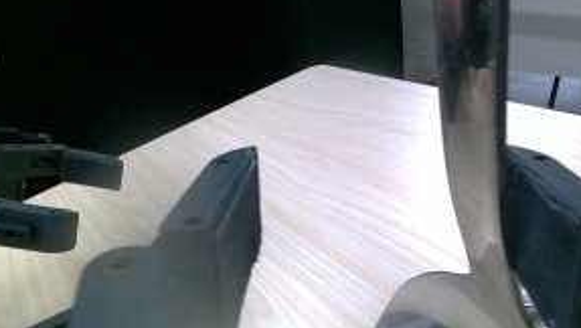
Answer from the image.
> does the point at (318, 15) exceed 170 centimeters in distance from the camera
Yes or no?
No
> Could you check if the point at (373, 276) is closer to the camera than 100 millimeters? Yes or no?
No
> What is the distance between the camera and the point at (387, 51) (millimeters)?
I'd say 1343 millimeters.
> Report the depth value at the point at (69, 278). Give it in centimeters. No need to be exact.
Estimated at 38 centimeters.
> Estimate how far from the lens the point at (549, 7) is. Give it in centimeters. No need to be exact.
About 127 centimeters.
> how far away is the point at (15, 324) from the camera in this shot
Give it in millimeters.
About 349 millimeters.
